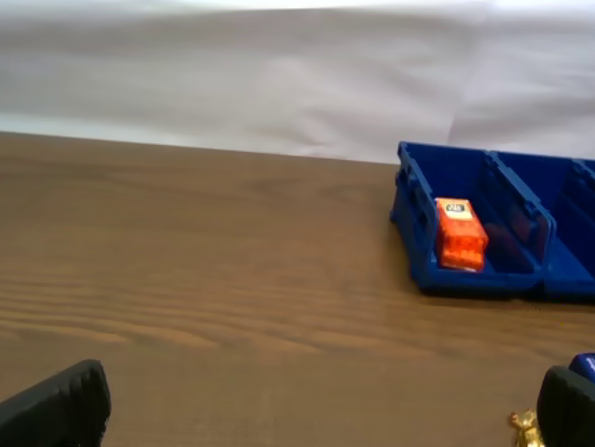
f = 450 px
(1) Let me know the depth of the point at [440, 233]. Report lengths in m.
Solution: Somewhere near 0.411 m.
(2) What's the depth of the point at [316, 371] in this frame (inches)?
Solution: 12.2 in.
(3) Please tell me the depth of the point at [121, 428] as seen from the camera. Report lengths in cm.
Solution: Estimated at 26.5 cm.
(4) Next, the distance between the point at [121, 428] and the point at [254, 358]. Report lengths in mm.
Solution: About 93 mm apart.
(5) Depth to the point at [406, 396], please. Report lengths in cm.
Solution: 29.7 cm.
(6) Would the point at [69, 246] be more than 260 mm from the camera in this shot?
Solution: yes
